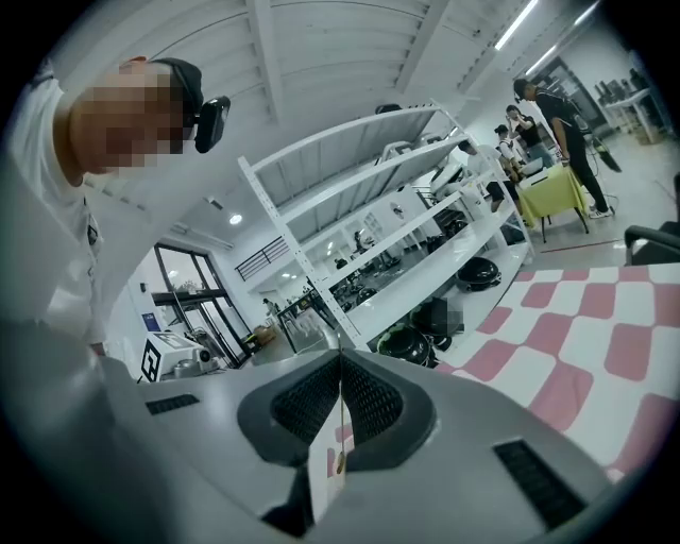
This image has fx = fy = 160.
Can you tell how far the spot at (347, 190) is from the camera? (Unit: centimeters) 101.7cm
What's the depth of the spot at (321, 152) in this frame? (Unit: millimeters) 1052mm
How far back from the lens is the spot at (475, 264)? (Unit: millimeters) 1220mm
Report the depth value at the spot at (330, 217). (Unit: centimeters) 134.0cm
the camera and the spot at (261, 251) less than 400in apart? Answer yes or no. yes
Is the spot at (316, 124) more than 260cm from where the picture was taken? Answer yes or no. no
